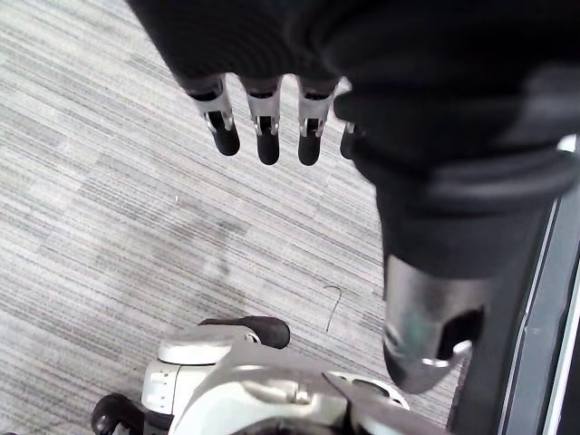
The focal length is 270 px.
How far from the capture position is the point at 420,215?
0.06 metres

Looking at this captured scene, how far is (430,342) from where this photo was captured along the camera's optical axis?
3.10 inches

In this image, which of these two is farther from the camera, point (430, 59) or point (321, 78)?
point (321, 78)

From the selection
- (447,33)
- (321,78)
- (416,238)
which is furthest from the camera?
(321,78)

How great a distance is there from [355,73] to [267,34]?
2.9cm

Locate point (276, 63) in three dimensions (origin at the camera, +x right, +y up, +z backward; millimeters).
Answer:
(-6, 48, -81)

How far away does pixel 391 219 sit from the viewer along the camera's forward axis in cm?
6.7

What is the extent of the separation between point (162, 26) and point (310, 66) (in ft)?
0.13

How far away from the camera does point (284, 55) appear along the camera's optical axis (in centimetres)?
7.6

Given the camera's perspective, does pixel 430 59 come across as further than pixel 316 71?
No

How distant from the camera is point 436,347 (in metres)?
0.08

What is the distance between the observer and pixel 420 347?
0.08 metres

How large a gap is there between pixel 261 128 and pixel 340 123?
337mm

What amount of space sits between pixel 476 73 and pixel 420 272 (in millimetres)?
44

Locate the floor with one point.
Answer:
(110, 227)

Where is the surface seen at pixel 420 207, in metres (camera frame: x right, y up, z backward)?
(0.027, 0.004, -0.060)

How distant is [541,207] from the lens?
5.7cm

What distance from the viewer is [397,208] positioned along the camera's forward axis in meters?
0.06
